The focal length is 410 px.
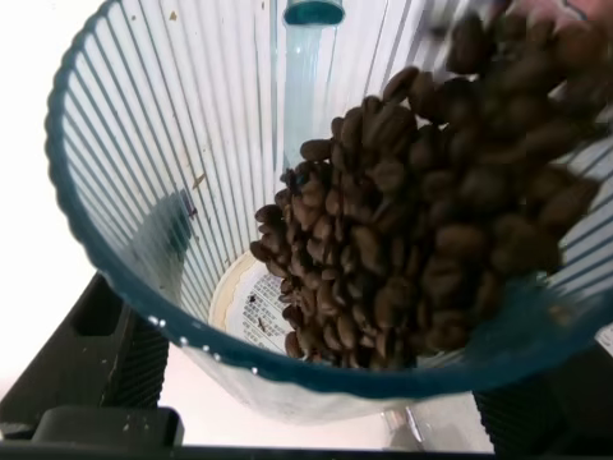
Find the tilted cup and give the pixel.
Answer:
[164,243]

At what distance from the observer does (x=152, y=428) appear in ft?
0.194

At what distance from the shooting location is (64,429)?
5.7cm

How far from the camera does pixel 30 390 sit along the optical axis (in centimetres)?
6.4

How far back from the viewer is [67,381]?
0.067 meters

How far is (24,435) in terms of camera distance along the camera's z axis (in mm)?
60

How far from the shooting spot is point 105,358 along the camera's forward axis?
71 mm
